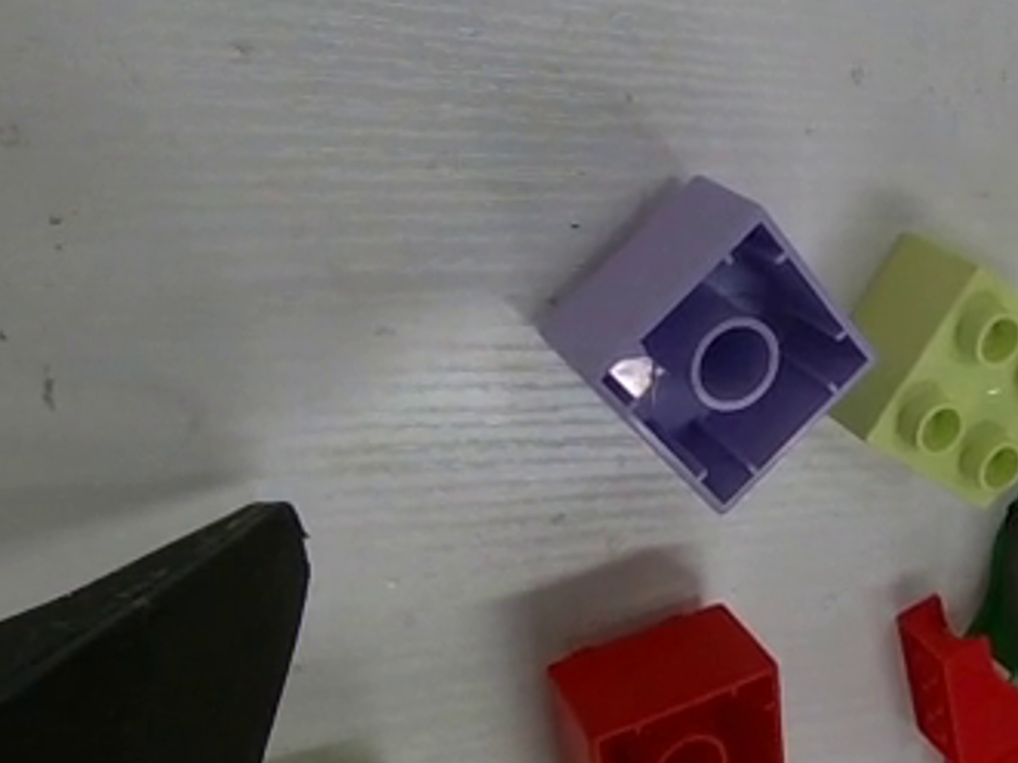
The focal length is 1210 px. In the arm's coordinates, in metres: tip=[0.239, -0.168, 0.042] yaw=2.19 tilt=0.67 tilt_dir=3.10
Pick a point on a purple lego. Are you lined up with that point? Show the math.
Purple lego: at (705, 333)
Where the gripper would land, going straight down: (551, 431)
Error right in the picture ≈ 0.014 m
Error up in the picture ≈ 0.020 m
Picture right, in the arm's axes = (cos(yaw), sin(yaw)) = (cos(2.19), sin(2.19)) = (-0.580, 0.814)
Picture up, in the arm's axes = (-sin(yaw), cos(yaw)) = (-0.814, -0.580)
Move = error right × picture right + error up × picture up = 0.014 × (-0.580, 0.814) + 0.020 × (-0.814, -0.580) = (-0.024, 0.000) m
Target = tip + move = (0.239, -0.168) + (-0.024, 0.000) = (0.215, -0.168) m
Distance to move = √((-0.024)² + 0.000²) = 0.024 m
Lined up (within 0.02 m)? 0.024 ≥ 0.02, so no
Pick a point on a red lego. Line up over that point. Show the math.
Red lego: at (665, 712)
Where the gripper would land, going straight down: (551, 431)
Error right in the picture ≈ 0.008 m
Error up in the picture ≈ -0.039 m
Picture right, in the arm's axes = (cos(yaw), sin(yaw)) = (cos(2.19), sin(2.19)) = (-0.580, 0.814)
Picture up, in the arm's axes = (-sin(yaw), cos(yaw)) = (-0.814, -0.580)
Move = error right × picture right + error up × picture up = 0.008 × (-0.580, 0.814) + (-0.039) × (-0.814, -0.580) = (0.027, 0.029) m
Target = tip + move = (0.239, -0.168) + (0.027, 0.029) = (0.266, -0.139) m
Distance to move = √(0.027² + 0.029²) = 0.040 m
Already lined up (within 0.02 m)? 0.040 ≥ 0.02, so no
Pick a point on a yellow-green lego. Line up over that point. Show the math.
Yellow-green lego: at (973, 373)
Where the gripper would land, going straight down: (551, 431)
Error right in the picture ≈ 0.062 m
Error up in the picture ≈ 0.005 m
Picture right, in the arm's axes = (cos(yaw), sin(yaw)) = (cos(2.19), sin(2.19)) = (-0.580, 0.814)
Picture up, in the arm's axes = (-sin(yaw), cos(yaw)) = (-0.814, -0.580)
Move = error right × picture right + error up × picture up = 0.062 × (-0.580, 0.814) + 0.005 × (-0.814, -0.580) = (-0.040, 0.048) m
Target = tip + move = (0.239, -0.168) + (-0.040, 0.048) = (0.199, -0.120) m
Distance to move = √((-0.040)² + 0.048²) = 0.062 m
Already lined up (within 0.02 m)? 0.062 ≥ 0.02, so no
